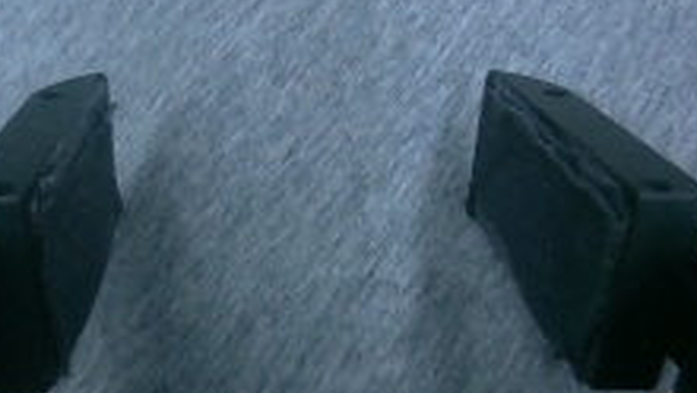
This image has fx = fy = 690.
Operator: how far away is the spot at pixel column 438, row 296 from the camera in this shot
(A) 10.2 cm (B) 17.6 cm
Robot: A
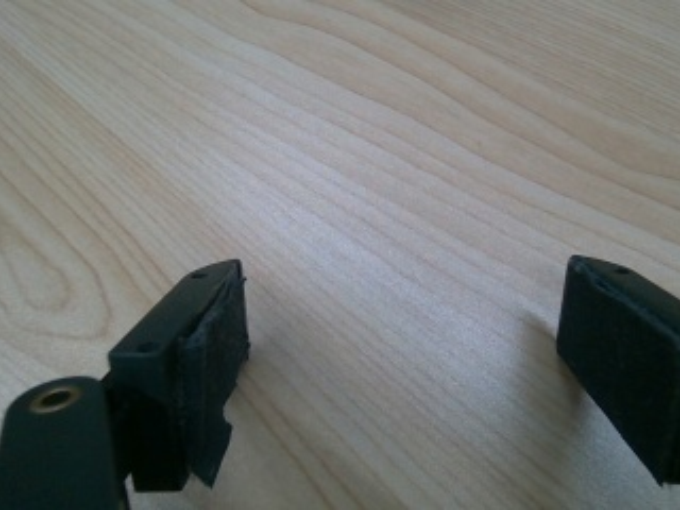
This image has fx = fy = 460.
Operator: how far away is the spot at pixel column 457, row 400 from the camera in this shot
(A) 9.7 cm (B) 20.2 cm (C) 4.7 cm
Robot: A
